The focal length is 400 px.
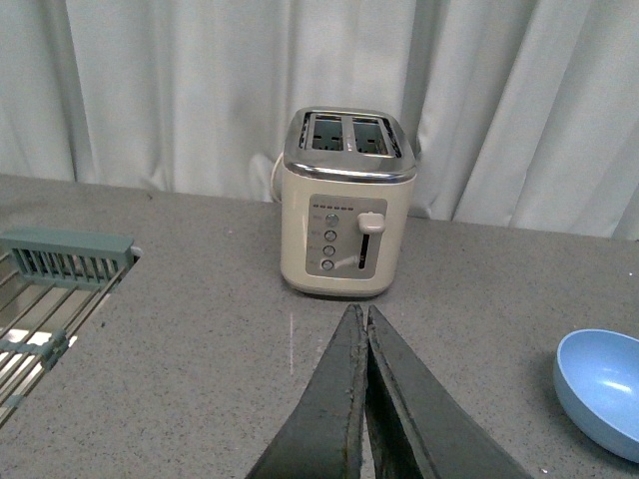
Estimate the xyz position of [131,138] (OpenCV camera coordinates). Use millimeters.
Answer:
(-332, -190, 701)

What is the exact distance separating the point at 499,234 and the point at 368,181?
0.38 meters

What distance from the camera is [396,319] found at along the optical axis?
1.633 feet

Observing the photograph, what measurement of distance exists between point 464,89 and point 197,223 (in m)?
0.47

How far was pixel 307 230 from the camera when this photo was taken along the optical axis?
45.2 centimetres

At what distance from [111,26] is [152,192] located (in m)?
0.28

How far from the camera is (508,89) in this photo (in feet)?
1.88

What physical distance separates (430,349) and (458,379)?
1.82 inches

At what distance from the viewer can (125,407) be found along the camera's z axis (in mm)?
374

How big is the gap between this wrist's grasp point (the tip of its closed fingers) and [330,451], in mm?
47

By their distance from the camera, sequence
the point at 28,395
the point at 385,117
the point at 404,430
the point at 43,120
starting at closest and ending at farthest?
the point at 404,430 → the point at 28,395 → the point at 385,117 → the point at 43,120

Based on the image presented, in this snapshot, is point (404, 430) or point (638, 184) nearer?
point (404, 430)

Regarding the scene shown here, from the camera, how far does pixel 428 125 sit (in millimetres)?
611

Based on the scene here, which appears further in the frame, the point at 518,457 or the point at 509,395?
the point at 509,395

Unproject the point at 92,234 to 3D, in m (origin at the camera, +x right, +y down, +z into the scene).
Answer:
(-0.347, -0.017, 0.605)

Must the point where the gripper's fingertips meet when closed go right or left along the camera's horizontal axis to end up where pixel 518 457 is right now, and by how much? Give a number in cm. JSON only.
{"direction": "right", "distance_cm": 17.1}

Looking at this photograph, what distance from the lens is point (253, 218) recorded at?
688 millimetres

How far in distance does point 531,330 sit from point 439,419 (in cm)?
50.6

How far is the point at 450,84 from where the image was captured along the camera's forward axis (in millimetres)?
576

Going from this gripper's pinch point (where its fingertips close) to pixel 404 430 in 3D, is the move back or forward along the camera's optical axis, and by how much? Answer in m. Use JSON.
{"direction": "back", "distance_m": 0.037}

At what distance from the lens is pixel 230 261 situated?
0.58 metres

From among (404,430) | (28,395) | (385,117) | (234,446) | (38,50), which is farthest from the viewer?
(38,50)

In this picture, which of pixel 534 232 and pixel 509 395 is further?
pixel 534 232

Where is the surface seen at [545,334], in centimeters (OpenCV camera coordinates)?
(28.2, 11.1, 49.3)

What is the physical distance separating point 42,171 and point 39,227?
189 millimetres

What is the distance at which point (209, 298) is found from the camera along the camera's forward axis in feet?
1.66

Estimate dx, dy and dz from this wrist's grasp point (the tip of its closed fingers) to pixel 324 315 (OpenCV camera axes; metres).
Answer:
(-0.003, 0.069, 0.392)
